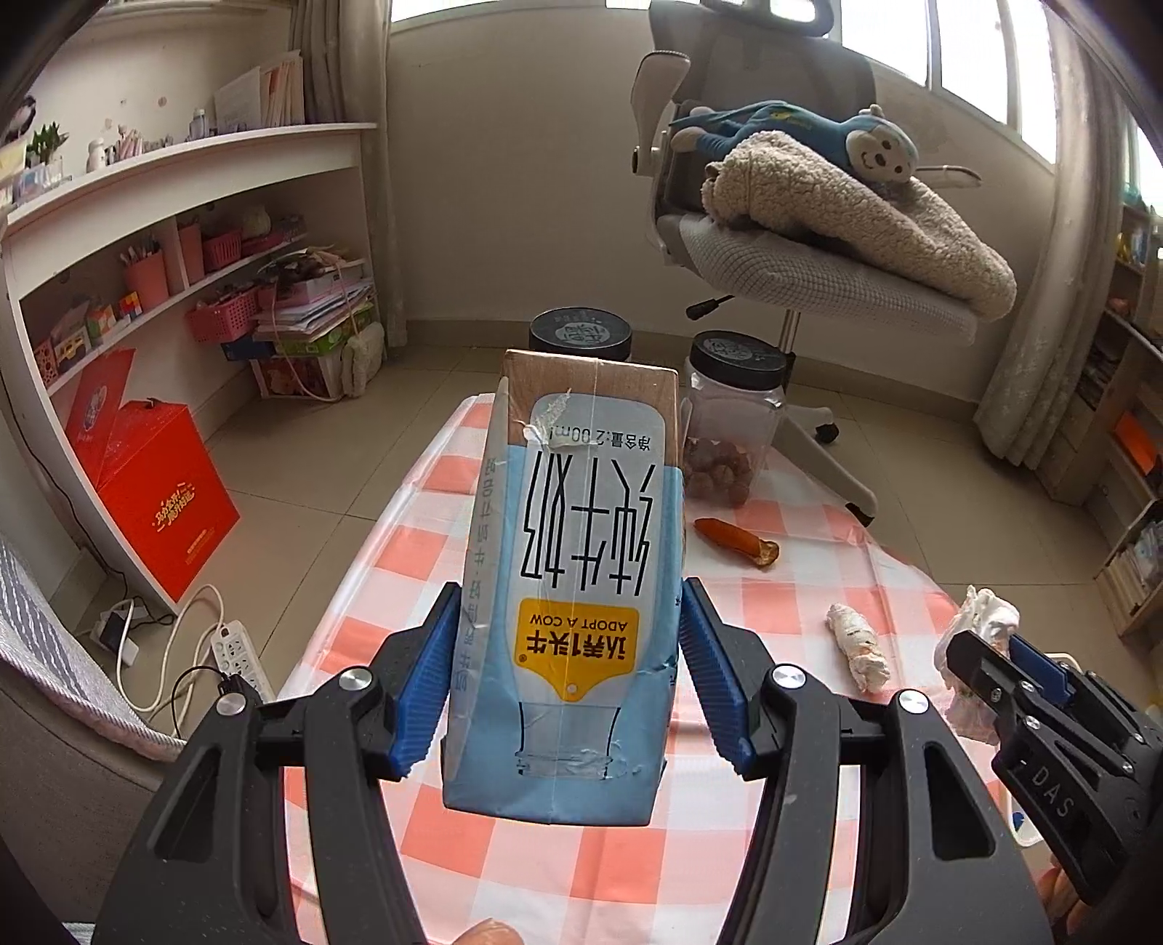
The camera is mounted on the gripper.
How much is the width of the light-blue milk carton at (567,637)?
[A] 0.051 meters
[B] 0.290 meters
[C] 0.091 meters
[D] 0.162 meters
[A]
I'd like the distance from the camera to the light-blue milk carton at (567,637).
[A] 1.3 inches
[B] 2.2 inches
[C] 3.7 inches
[C]
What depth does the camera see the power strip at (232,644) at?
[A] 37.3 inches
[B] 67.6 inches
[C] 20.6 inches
[C]
